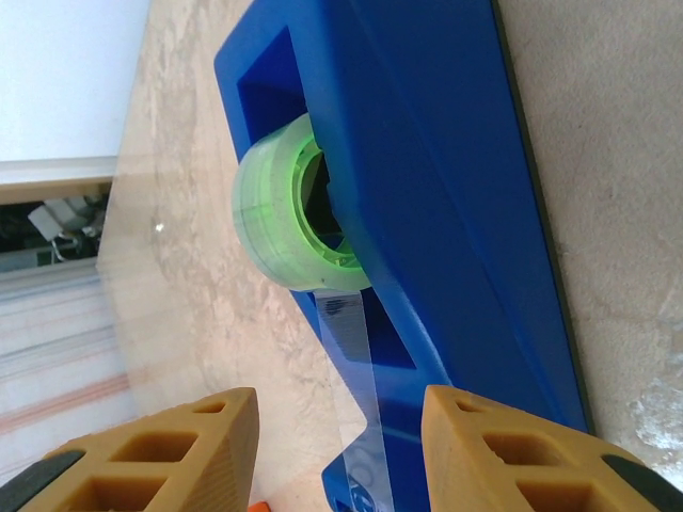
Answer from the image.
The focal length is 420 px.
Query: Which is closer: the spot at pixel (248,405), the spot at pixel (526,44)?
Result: the spot at pixel (248,405)
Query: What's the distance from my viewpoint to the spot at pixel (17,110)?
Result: 51.3 centimeters
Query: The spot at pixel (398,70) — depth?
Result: 9.3 centimeters
